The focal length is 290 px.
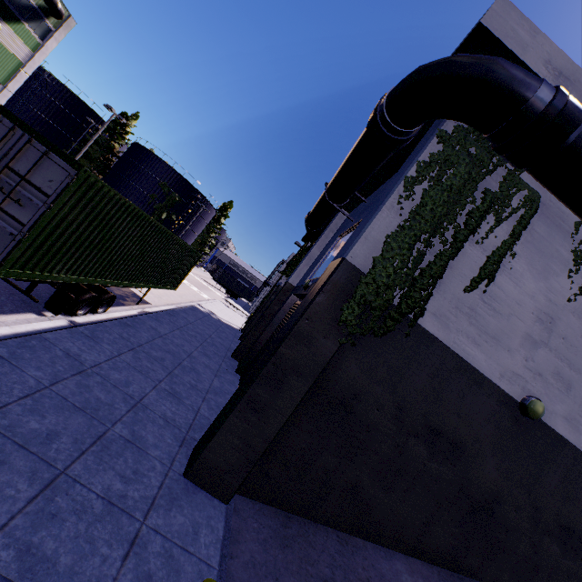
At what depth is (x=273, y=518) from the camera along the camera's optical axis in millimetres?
5547

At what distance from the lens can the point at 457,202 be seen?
5.80 m

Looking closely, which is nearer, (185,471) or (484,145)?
(185,471)

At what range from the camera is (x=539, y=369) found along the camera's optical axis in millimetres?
6602

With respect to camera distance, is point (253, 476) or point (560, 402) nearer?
point (253, 476)

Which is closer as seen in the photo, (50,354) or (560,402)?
(50,354)

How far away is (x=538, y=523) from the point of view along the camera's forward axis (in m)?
6.55

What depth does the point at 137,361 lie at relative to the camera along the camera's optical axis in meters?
7.89

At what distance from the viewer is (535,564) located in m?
6.53

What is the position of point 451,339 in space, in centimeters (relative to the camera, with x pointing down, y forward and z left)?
(106, 636, -351)

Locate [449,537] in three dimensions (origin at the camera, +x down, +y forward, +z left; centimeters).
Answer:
(534, 629, -343)

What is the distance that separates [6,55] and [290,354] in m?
42.1

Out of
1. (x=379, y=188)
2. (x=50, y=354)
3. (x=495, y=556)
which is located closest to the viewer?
(x=50, y=354)

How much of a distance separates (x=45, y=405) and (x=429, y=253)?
7.56 metres

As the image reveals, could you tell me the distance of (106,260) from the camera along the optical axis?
7.76m

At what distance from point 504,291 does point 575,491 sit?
193 inches

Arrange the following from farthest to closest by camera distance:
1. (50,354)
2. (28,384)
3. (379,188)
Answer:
1. (379,188)
2. (50,354)
3. (28,384)

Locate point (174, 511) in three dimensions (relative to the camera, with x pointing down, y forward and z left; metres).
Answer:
(3.34, 4.41, 1.77)

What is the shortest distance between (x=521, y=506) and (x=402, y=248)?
21.2 ft

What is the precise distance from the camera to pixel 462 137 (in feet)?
19.1

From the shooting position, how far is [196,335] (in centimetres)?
1446

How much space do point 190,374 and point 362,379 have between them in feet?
19.5

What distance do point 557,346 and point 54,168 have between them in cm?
1089
